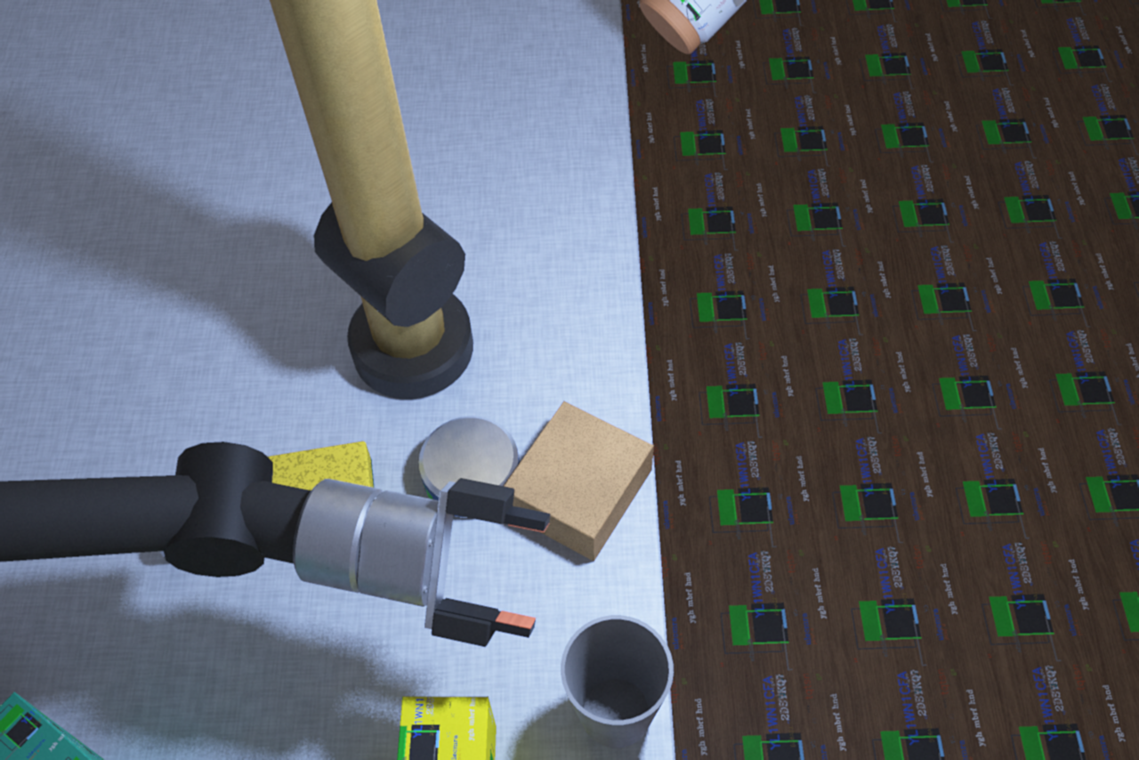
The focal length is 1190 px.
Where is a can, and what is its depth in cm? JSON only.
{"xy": [467, 454], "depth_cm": 100.8}
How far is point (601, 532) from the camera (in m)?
0.967
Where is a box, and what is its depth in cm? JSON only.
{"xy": [581, 478], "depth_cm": 98.0}
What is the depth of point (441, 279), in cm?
98.2
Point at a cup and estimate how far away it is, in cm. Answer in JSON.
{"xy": [617, 677], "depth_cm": 93.0}
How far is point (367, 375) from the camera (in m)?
1.067
